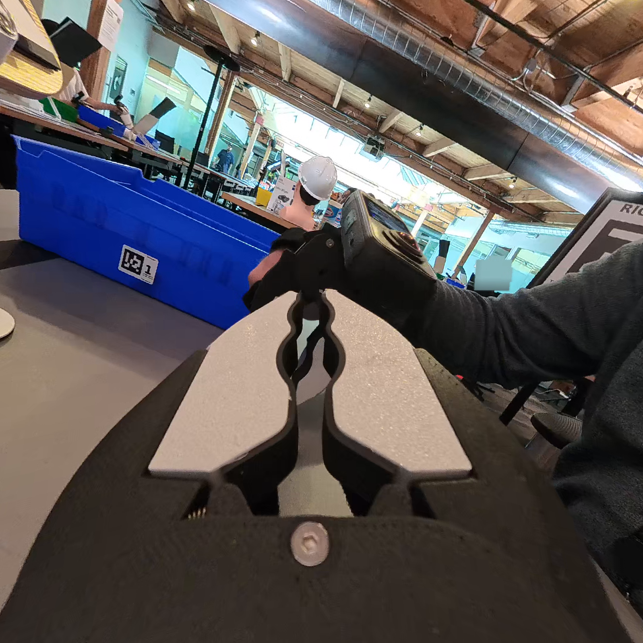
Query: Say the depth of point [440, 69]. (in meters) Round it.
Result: 3.32 meters.
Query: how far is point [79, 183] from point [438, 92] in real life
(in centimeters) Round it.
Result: 456 centimeters.
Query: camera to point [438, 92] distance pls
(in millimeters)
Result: 3759 millimeters.
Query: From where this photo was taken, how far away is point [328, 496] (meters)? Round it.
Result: 0.21 meters.
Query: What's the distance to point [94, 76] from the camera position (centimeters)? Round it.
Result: 332 centimeters.
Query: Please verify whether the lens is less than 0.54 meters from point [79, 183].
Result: Yes.
